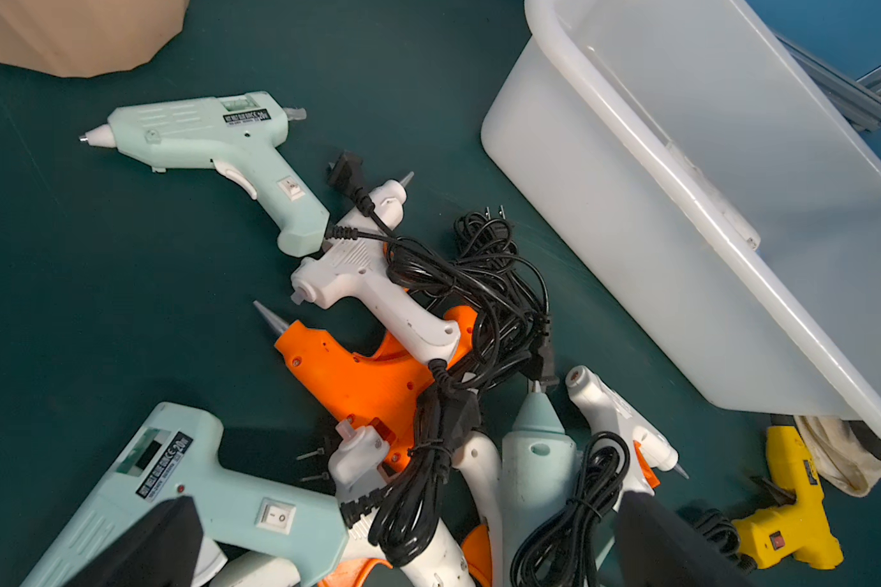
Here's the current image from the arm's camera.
**Question:** From the tips of the fingers, how far is it to the mint gun located at (204, 135)? I need it in centimeters.
**Answer:** 22 centimetres

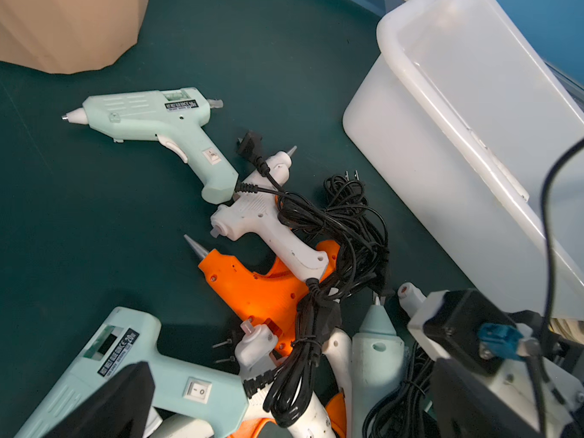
**Question:** From the tips of the fingers, how far is it to the smooth mint-green plastic glue gun located at (173, 378)? I need it in centimeters.
**Answer:** 12 centimetres

